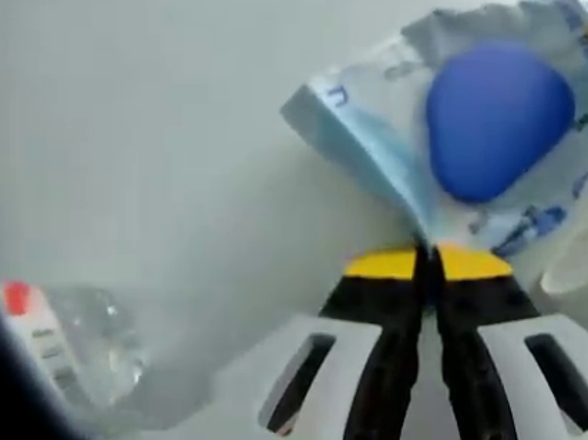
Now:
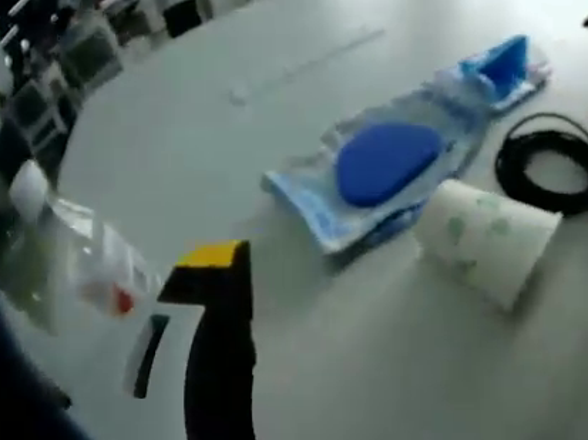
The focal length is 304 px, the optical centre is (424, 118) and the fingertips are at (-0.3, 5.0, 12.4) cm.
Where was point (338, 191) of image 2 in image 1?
[427, 159]
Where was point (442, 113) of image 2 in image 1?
[583, 61]
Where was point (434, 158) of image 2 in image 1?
[562, 137]
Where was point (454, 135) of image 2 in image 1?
out of view
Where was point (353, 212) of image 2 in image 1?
[453, 210]
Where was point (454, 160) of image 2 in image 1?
[587, 152]
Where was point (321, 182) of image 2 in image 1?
[400, 130]
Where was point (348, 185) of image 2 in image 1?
[446, 155]
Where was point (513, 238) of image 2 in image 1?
out of view
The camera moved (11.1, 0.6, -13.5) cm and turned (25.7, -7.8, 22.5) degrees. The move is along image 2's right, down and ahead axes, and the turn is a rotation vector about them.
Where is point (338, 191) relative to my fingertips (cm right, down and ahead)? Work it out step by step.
Match in image 1: (427, 159)
Lens distortion: small
Corrected for the turn = (427, 159) rotated by (-25.7, 7.8, -22.5) degrees = (522, 302)
Disparity in x = 522 - 338 = 184 px
Pixels from centre = 522 - 424 = 98 px
Depth = (focal length · move right - pixels from centre · move ahead) / disparity = (304 · 11.1 - 98 · (-13.5)) / 184 = (3374.4 - (-1323)) / 184 = 4697.4 / 184 = 25.5 cm
Right of the camera ≈ -7.7 cm
Down from the camera ≈ 6.4 cm
Offset = (right, down, depth) - fingertips = (-7.7, 6.4, 25.5) - (-0.3, 5.0, 12.4) = (-7.4, 1.4, 13.1) cm
Between the fingers? no
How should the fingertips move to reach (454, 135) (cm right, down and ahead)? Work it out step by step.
Match in image 1: out of view, so can't triangulate
Depth by eye ≈ 30.0 cm
Right of the camera = (x - centre x) · depth / focal length = (454 - 424) · 30.0 / 304 = 3.0 cm
Down from the camera = (y - centre y) · depth / focal length = (135 - 118) · 30.0 / 304 = 1.7 cm
Offset = (right, down, depth) - fingertips = (3.0, 1.7, 30.0) - (-0.3, 5.0, 12.4) = (3.3, -3.3, 17.6) cm
Between the fingers? no
